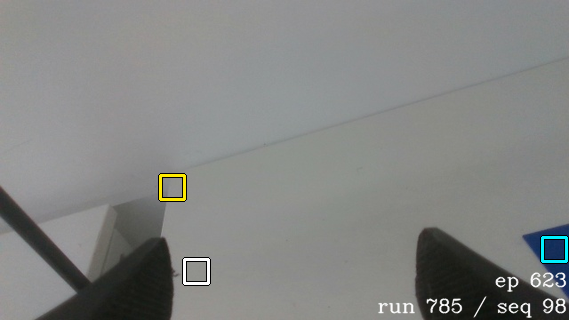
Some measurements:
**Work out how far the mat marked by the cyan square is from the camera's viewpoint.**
Around 15.0 inches

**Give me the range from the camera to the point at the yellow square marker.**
Around 25.5 inches

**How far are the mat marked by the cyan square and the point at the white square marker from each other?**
Around 15.0 inches

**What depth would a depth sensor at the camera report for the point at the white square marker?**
Around 19.2 inches

